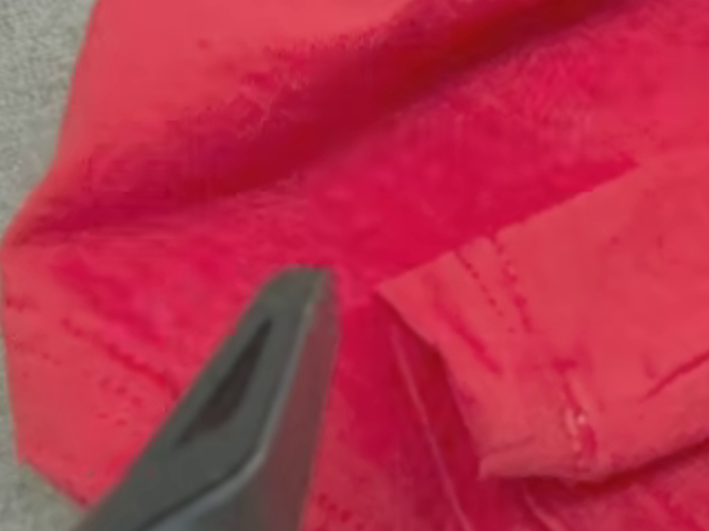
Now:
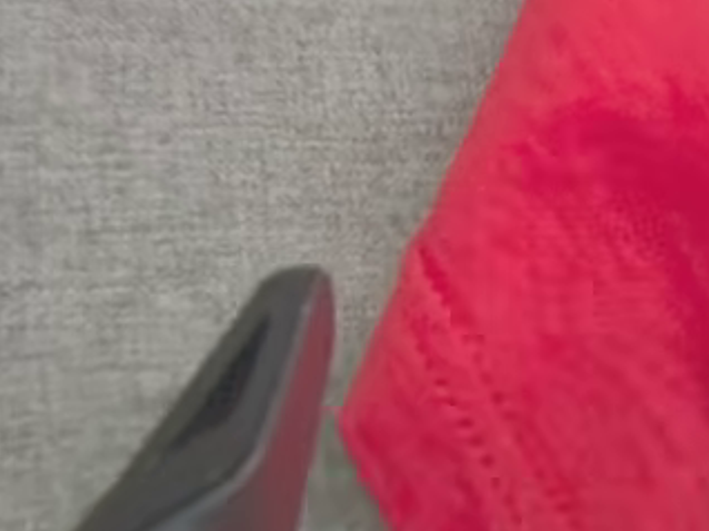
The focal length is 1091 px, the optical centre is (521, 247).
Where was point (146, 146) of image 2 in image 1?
out of view
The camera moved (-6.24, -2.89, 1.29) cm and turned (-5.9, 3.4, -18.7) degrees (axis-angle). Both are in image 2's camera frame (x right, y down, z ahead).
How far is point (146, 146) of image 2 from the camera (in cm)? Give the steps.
Match in image 1: out of view, so can't triangulate
Estimated depth ≈ 13.4 cm
